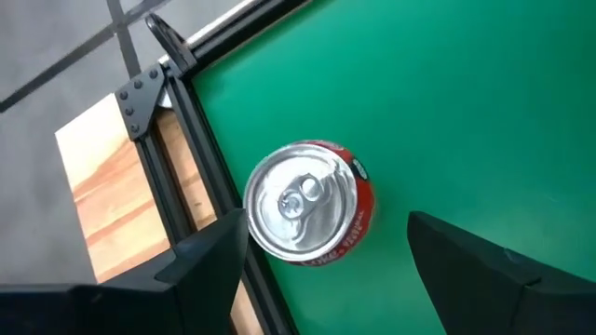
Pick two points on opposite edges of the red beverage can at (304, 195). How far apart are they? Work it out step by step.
Physical span: about 5.7 cm
Edges: (284, 146), (332, 261)
Span in pixels = sqrt((332 - 284)^2 + (261 - 146)^2) = 125 px
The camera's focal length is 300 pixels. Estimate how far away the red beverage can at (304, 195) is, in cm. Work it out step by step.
Depth = focal length * physical span / span in pixels = 300 * 5.7 / 125 = 13.7 cm
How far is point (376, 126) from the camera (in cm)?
25.1
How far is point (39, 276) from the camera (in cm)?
138.7
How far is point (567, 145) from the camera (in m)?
0.213
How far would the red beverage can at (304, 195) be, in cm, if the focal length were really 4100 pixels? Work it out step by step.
Depth = focal length * physical span / span in pixels = 4100 * 5.7 / 125 = 187.0 cm
